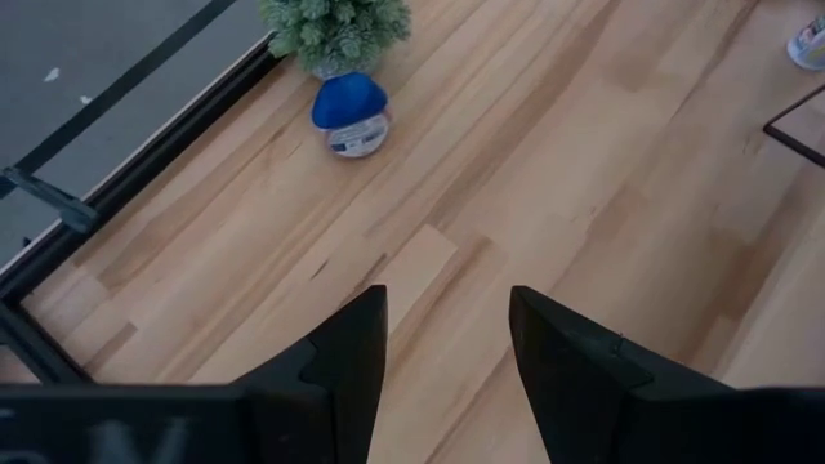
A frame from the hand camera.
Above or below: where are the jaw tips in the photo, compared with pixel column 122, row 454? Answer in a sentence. The jaw tips appear above pixel column 122, row 454 in the photo.
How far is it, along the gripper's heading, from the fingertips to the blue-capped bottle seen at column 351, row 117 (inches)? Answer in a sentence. Counting only the direction the gripper points, the blue-capped bottle seen at column 351, row 117 is ahead of the jaw tips by 11 in.
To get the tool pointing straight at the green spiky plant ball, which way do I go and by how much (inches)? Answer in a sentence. Relative to where the gripper currently aims, the green spiky plant ball lies 3 in left and 4 in up.
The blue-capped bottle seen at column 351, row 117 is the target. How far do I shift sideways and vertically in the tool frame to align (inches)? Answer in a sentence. Aligning the claw with the blue-capped bottle seen at column 351, row 117 in the end effector's frame takes 3 in left and 1 in up.
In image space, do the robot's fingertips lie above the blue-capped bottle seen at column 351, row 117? No.
